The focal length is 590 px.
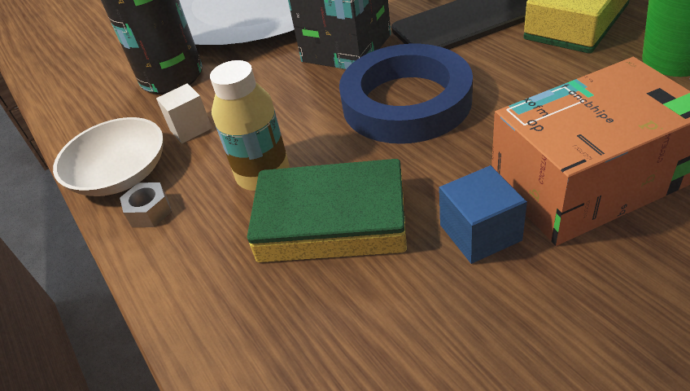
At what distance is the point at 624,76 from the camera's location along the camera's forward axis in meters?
0.399

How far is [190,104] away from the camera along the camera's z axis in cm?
50.4

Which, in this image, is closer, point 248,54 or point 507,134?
point 507,134

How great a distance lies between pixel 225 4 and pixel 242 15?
4.1 cm

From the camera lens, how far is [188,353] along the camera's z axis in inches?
14.38

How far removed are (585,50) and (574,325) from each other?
0.293 meters

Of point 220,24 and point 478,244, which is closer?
point 478,244

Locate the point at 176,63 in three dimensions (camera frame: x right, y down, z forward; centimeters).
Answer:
(-16.2, -12.7, 56.1)

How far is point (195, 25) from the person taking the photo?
2.160 feet

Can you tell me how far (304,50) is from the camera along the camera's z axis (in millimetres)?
576

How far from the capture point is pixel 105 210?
0.471 meters

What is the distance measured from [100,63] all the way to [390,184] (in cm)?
40.5

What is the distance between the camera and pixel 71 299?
4.578 ft

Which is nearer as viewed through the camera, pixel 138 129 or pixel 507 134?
pixel 507 134

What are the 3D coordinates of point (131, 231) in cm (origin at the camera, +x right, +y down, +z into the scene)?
(-16.4, 2.8, 44.9)

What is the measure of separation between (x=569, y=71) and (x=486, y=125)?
10.4cm

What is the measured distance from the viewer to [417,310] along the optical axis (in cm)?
36.5
